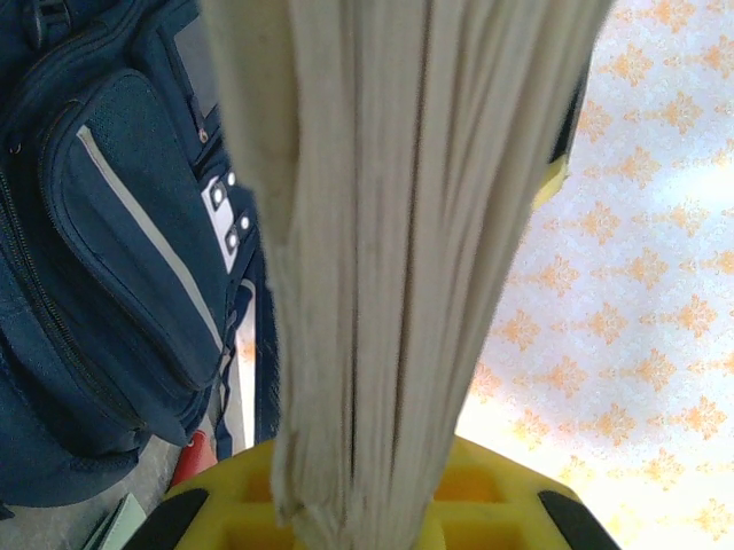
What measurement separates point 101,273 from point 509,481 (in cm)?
25.9

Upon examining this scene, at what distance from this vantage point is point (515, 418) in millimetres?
630

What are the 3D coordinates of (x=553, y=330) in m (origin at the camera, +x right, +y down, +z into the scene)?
(0.252, 0.082, 0.620)

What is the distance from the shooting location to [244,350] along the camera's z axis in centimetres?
65.0

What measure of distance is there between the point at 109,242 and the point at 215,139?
20.9 cm

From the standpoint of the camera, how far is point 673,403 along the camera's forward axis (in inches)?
23.57

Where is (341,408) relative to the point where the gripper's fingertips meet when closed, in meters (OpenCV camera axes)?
(-0.004, -0.018, -0.037)

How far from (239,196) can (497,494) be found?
19.41 inches

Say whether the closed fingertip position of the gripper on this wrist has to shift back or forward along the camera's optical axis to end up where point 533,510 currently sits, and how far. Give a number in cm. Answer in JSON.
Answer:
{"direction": "back", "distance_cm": 3.5}

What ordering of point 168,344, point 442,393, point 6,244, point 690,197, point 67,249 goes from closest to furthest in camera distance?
point 442,393
point 6,244
point 67,249
point 168,344
point 690,197

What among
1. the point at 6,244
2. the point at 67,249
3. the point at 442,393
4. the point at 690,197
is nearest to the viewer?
the point at 442,393

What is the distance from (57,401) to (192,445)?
0.26 m

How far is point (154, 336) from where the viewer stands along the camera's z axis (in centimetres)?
29.4

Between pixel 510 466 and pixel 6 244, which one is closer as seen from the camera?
pixel 510 466

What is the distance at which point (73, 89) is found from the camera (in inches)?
10.45

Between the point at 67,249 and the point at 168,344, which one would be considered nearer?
the point at 67,249

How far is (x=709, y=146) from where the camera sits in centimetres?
60.1

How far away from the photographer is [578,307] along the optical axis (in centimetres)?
61.6

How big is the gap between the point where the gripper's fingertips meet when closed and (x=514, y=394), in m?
0.59

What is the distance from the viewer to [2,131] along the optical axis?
0.23 meters

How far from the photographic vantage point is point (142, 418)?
273mm

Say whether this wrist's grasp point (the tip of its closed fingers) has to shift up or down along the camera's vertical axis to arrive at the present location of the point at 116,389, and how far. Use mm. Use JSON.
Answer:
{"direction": "down", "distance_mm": 31}

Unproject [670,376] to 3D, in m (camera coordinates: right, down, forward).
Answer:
(0.403, 0.142, 0.600)

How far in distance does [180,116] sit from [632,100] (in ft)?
1.90

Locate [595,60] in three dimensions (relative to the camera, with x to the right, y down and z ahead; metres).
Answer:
(0.310, -0.293, 0.615)

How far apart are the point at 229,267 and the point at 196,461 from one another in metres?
0.20

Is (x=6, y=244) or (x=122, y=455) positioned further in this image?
(x=122, y=455)
